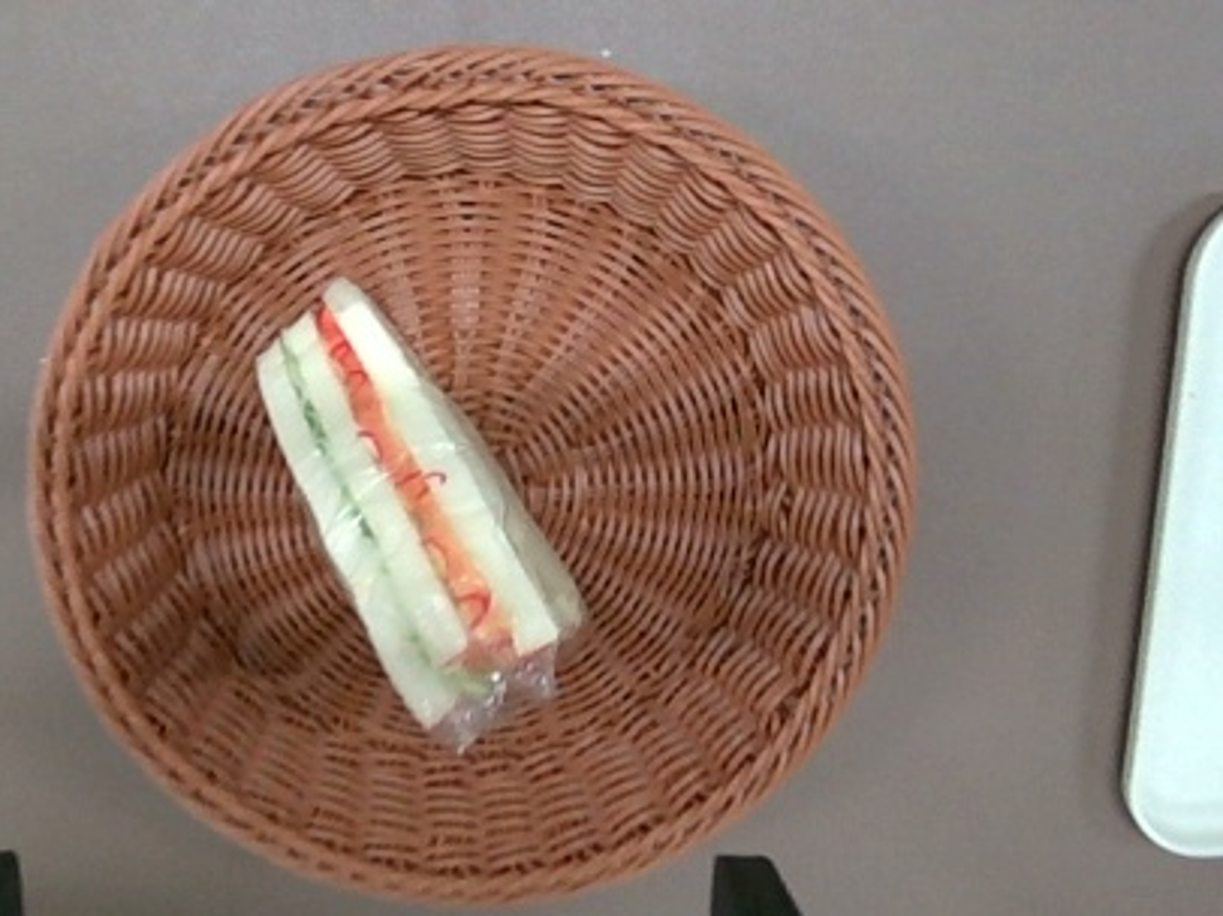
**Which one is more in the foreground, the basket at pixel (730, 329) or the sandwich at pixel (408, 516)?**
The closer one is the sandwich.

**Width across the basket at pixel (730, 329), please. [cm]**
About 28.9 cm.

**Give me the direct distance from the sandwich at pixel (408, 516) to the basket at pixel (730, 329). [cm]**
Close to 14.7 cm.

